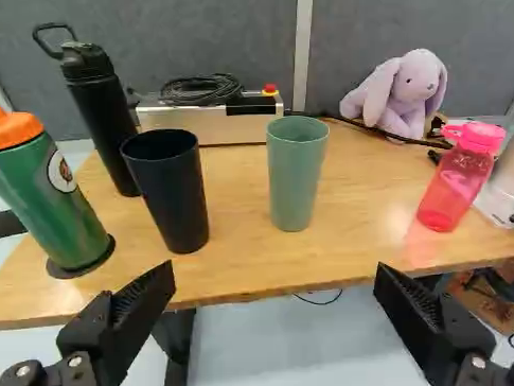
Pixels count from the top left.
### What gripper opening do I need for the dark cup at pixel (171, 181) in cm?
Roughly 7.5 centimetres

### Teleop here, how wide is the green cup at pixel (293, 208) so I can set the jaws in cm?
Roughly 7.0 centimetres

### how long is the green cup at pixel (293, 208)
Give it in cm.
Roughly 17.8 centimetres

